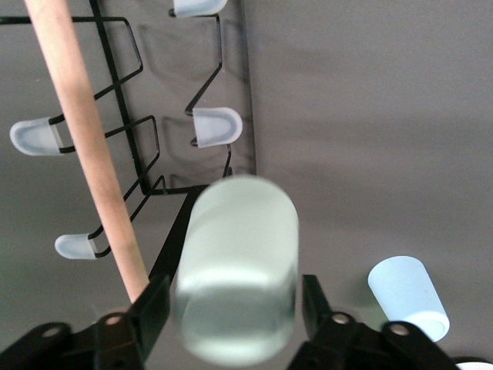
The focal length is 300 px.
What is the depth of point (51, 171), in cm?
33.8
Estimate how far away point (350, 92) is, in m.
0.291
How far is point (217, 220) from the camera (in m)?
0.162
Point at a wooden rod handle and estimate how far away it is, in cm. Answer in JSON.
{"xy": [50, 15], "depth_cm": 11.5}
